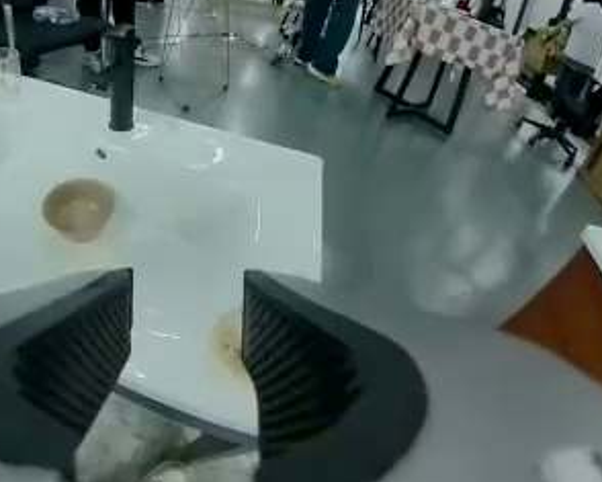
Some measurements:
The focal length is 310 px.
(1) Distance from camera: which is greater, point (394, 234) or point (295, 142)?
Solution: Point (295, 142)
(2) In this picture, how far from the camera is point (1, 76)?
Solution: 1.1 ft
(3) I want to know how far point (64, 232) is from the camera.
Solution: 1.0 ft
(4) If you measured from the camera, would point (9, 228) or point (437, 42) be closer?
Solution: Point (9, 228)
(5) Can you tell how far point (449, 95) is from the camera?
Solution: 8.9 ft
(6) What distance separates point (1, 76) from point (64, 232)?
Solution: 1.4 ft
